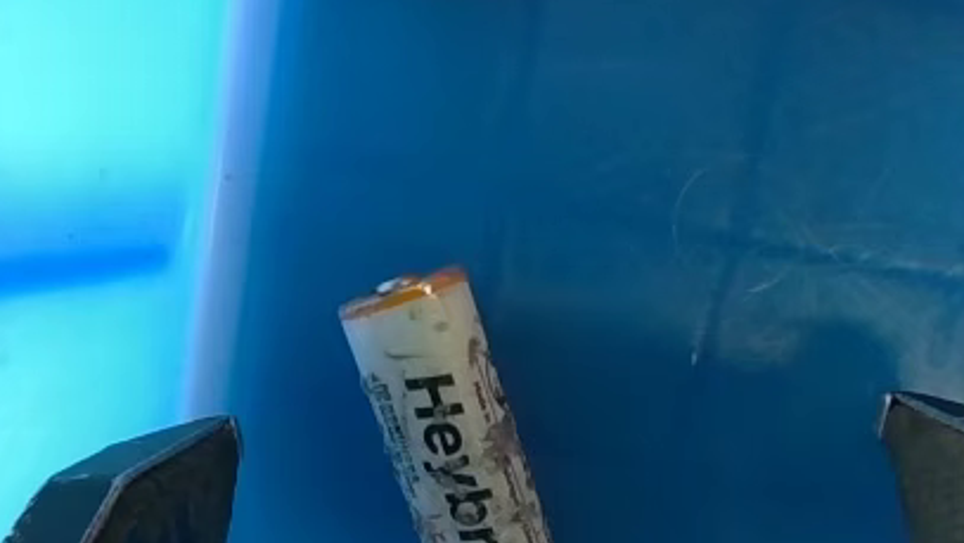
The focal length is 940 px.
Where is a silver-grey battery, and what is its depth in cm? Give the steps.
Pixel: (418, 337)
Endpoints: (413, 514), (532, 475)
Size in the image = √((532 - 413)² + (514 - 475)²) = 125 px
Actual size ≈ 1.4 cm
Depth = focal length × actual size / size in the image = 940 × 1.4 / 125 = 10.5 cm
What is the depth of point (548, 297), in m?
0.11
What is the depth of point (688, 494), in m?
0.11
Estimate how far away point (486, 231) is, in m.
0.11
